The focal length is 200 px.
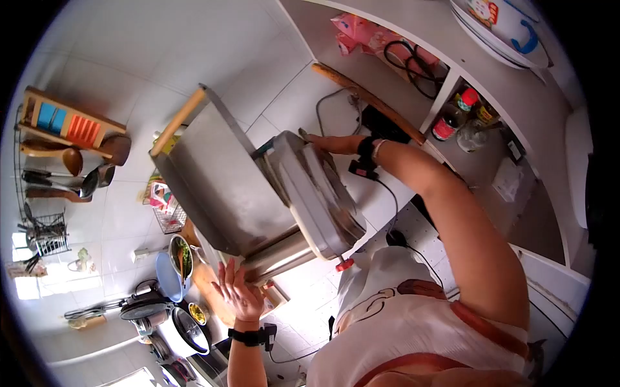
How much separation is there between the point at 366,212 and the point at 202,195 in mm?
445

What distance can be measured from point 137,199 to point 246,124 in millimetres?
512

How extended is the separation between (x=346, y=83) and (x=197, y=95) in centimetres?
49.9

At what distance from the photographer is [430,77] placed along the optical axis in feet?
1.430

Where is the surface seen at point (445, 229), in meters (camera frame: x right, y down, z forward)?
(0.211, 0.044, 0.227)

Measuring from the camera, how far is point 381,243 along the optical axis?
45.55 inches

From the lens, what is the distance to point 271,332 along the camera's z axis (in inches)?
14.66

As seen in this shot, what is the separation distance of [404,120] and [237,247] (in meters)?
0.566

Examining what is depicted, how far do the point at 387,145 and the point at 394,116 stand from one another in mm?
248

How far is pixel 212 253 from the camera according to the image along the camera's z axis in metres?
0.369

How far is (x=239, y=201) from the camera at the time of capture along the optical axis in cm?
36.7

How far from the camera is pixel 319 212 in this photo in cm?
29.3

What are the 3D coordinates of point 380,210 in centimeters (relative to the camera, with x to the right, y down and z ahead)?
(24.6, 3.5, 56.0)

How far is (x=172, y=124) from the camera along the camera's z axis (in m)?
0.285

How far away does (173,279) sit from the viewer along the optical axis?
94.2cm

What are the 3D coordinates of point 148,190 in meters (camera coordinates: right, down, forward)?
(-0.529, -0.031, 0.548)

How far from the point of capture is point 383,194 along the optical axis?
22.15 inches
